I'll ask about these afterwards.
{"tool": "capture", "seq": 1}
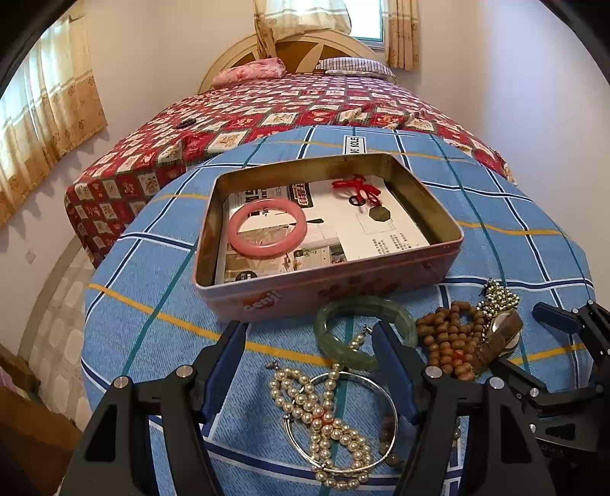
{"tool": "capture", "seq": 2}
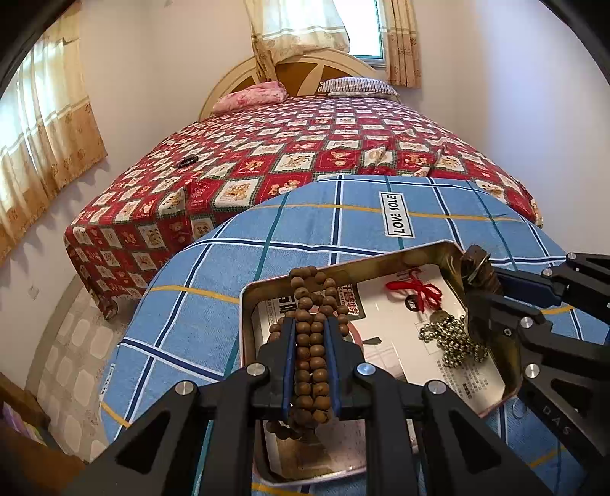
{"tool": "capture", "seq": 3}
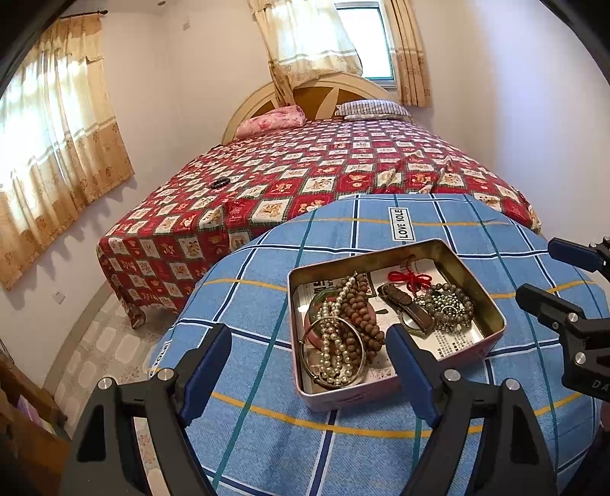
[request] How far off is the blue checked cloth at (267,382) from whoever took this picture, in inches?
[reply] Around 8.2 inches
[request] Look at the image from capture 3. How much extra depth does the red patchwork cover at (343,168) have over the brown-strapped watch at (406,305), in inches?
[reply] Around 15.5 inches
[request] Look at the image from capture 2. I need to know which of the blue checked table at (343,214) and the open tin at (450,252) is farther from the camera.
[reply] The blue checked table
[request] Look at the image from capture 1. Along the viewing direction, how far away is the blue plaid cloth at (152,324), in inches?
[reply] Around 6.2 inches
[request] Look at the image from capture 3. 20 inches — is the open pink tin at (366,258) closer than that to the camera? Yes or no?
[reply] Yes
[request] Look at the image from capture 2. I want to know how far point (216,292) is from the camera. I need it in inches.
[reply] Around 9.1 inches
